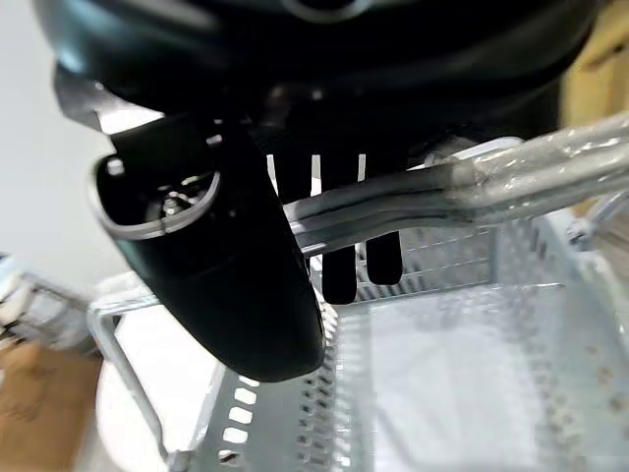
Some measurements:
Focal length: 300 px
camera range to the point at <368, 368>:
13.2 inches
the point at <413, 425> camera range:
11.5 inches
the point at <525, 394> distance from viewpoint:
11.4 inches
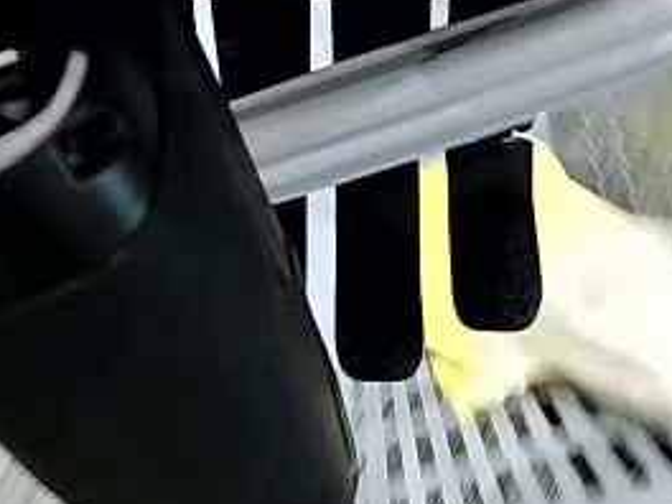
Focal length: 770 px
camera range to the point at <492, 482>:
12.0 inches
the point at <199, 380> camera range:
2.5 inches
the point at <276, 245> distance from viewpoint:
2.8 inches
